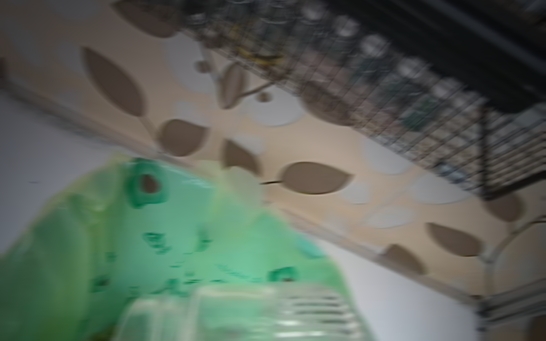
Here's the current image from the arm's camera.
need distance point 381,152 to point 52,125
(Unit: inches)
About 20.4 inches.
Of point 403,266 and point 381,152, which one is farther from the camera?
Point 403,266.
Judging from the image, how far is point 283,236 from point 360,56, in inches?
About 5.2 inches.
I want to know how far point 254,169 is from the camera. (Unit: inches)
About 22.1 inches.
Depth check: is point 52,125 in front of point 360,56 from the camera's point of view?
No.
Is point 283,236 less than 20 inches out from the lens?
Yes.
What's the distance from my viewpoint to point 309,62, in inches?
About 10.2 inches.
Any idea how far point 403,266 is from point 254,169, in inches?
About 13.1 inches.
